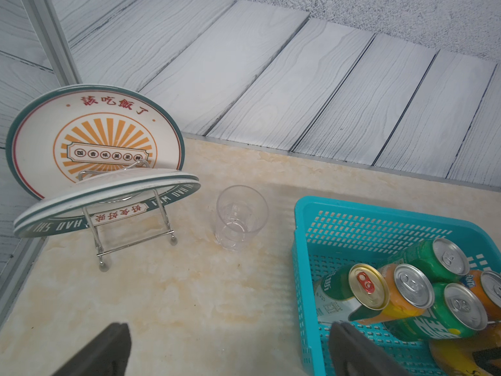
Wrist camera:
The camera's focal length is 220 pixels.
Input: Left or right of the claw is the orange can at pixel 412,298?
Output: Right.
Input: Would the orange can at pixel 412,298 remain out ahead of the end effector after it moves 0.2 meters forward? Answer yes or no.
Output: No.
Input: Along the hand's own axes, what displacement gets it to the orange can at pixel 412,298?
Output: Right: 0.239 meters, down: 0.133 meters, forward: 0.130 meters.
